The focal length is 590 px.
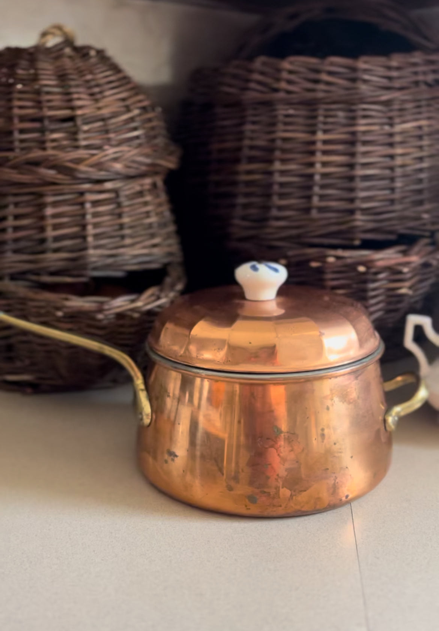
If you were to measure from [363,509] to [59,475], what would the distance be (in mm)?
271

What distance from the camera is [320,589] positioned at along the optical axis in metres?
0.40

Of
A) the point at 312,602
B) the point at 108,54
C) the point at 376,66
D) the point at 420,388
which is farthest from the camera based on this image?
the point at 108,54

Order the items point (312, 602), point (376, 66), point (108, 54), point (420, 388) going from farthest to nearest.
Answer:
point (108, 54)
point (376, 66)
point (420, 388)
point (312, 602)

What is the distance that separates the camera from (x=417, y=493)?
1.66 ft

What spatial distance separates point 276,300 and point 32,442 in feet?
0.96

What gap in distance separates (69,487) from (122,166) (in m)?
0.31

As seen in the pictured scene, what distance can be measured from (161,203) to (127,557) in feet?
1.22

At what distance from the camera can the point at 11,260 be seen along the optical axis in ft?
1.93

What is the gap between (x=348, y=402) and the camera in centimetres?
46

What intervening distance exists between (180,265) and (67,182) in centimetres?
17

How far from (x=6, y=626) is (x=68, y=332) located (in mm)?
261

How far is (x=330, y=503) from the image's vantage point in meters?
0.46

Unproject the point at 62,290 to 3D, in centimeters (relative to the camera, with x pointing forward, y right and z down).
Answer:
(65, -17, -3)

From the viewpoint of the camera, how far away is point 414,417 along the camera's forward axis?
0.65 m

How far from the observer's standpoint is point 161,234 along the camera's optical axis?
65 cm

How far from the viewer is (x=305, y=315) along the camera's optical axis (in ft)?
1.54

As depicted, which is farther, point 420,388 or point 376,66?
point 376,66

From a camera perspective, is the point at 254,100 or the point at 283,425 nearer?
the point at 283,425

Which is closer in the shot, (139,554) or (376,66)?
(139,554)

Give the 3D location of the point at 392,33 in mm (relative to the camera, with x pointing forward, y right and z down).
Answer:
(770, 227, -371)

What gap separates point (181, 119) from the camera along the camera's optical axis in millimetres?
804

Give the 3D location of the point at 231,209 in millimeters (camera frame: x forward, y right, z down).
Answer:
(707, 14, -128)
